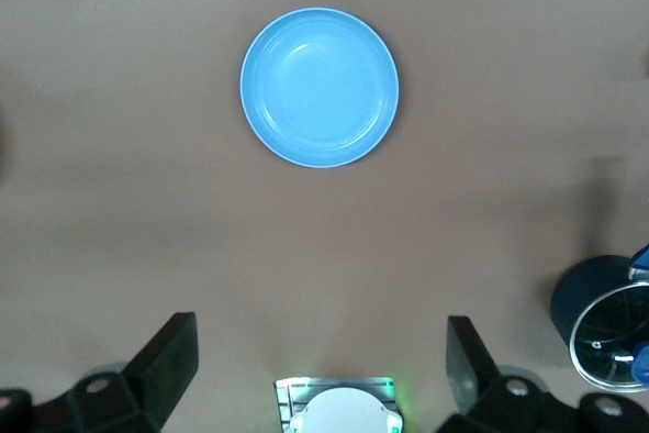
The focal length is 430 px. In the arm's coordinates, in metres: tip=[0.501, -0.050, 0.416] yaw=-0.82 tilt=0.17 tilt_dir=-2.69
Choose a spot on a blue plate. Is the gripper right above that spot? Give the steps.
Blue plate: at (319, 69)
Spot straight below the gripper: (357, 131)
Offset right in the image: about -0.049 m
Offset up in the image: about 0.080 m
Image right, in the arm's axes = (cos(yaw), sin(yaw)) = (cos(-0.82), sin(-0.82)) = (0.682, -0.731)
Image up, in the arm's axes = (-sin(yaw), cos(yaw)) = (0.731, 0.682)
Move = offset right * image right + offset up * image up = -0.049 * (0.682, -0.731) + 0.080 * (0.731, 0.682) = (0.025, 0.090) m
Target = tip + move = (0.501, -0.050) + (0.025, 0.090) = (0.526, 0.040) m
Distance to move = sqrt(0.025^2 + 0.090^2) = 0.093 m
Lined up (within 0.02 m)? 0.093 >= 0.02, so no
